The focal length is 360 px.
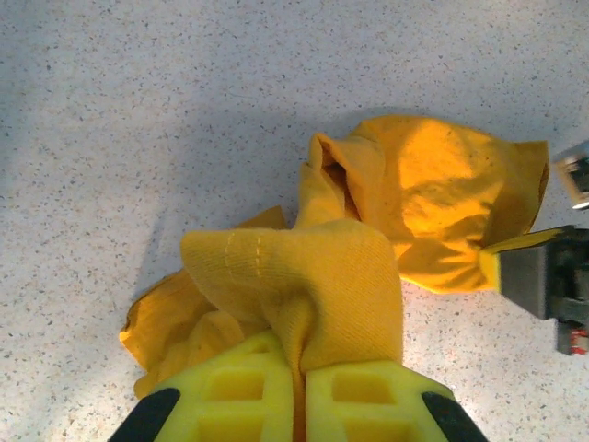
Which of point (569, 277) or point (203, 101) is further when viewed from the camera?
point (203, 101)

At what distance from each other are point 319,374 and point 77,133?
32.6 cm

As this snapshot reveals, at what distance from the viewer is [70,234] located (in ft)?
0.959

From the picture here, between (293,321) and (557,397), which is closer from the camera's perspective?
(293,321)

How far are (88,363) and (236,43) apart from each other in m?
0.309

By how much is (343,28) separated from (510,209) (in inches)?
9.46

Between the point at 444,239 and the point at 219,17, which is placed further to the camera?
the point at 219,17

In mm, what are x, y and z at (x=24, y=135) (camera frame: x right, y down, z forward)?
(-231, -72, 302)

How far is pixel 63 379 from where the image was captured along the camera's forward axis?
10.69 inches

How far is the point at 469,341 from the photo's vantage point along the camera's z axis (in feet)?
1.048

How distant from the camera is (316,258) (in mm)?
74

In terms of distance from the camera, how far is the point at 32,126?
0.305m

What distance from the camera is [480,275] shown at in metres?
0.312

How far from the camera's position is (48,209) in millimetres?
294

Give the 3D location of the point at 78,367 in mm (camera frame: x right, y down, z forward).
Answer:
(-167, 114, 274)

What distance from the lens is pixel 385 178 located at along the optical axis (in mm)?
318

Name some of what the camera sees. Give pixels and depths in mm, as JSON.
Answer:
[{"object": "shirt", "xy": [304, 276], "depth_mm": 73}]

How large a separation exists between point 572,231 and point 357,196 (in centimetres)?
16.4
